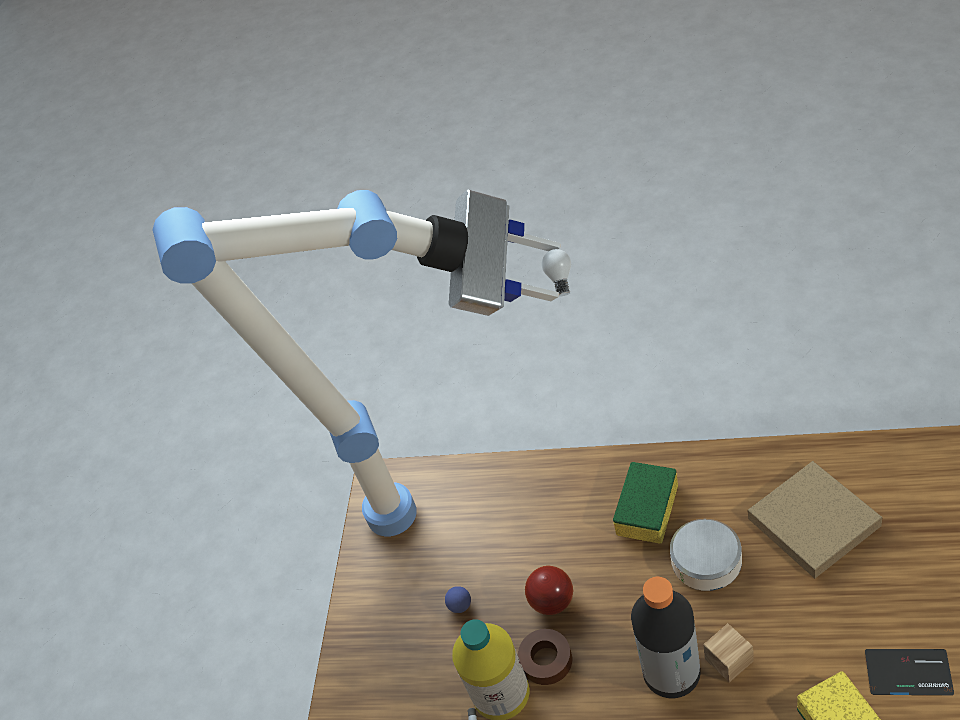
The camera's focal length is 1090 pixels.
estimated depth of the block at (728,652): 1.2 m.
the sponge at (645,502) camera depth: 1.4 m.
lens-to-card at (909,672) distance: 1.2 m.
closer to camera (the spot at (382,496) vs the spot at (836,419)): The spot at (382,496).
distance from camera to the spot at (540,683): 1.3 m.
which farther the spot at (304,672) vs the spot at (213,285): The spot at (304,672).
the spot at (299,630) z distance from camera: 2.4 m.
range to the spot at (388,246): 1.2 m.
